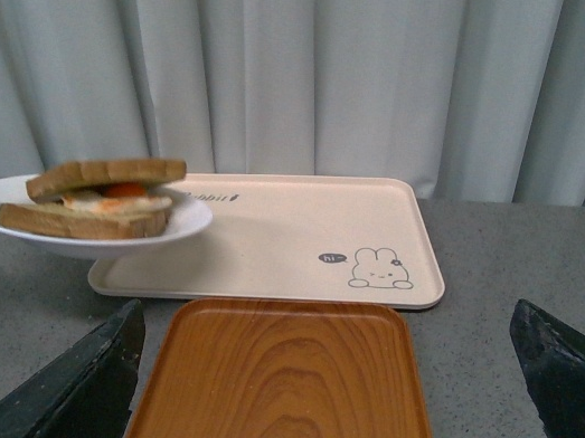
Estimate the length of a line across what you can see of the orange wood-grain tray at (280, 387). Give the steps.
Actual size ≈ 22.3 cm
Opposite edges: (147, 386), (420, 386)
Size in the image = 420 − 147 = 273 px
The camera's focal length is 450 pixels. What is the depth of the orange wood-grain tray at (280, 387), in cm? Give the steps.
Depth = focal length × actual size ÷ size in the image = 450 × 22.3 ÷ 273 = 36.8 cm
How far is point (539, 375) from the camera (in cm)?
9.0
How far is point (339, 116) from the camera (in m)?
0.613
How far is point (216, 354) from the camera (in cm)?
39.7
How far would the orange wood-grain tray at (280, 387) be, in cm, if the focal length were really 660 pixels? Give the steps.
Depth = focal length × actual size ÷ size in the image = 660 × 22.3 ÷ 273 = 53.9 cm
